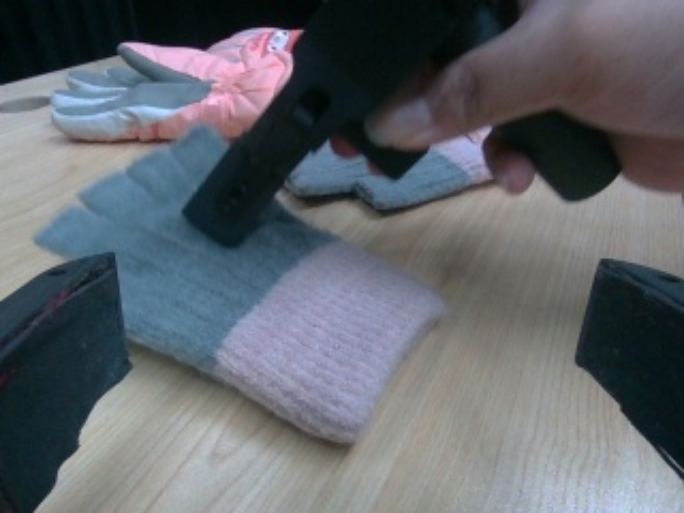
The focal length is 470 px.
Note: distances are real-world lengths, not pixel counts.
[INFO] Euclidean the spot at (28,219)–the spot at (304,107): 20.4 cm
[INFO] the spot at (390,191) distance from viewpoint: 26.5 cm
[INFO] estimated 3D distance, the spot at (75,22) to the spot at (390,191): 140.1 cm
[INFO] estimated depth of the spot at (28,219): 24.6 cm
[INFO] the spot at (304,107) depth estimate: 12.8 cm
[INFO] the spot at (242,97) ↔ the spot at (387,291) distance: 20.1 cm
